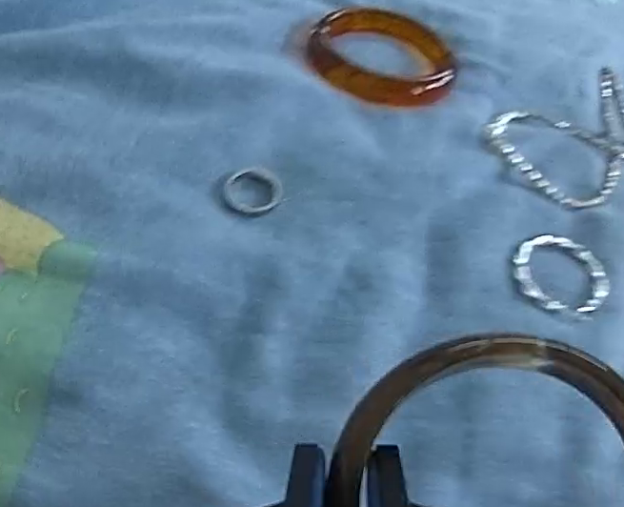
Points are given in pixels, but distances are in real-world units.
| d(the spot at pixel (145, 161), the spot at pixel (26, 310)) | 3.0 inches. |
| the spot at pixel (52, 152) camera depth | 8.6 inches. |
| the spot at pixel (495, 494)-the spot at pixel (393, 49) closer to camera | The spot at pixel (495, 494). |
| estimated depth of the spot at pixel (26, 310) | 7.1 inches. |
| spatial distance the spot at pixel (424, 315) to the spot at pixel (495, 494) | 2.7 inches. |
| the spot at pixel (424, 315) distance from viewpoint | 8.1 inches. |
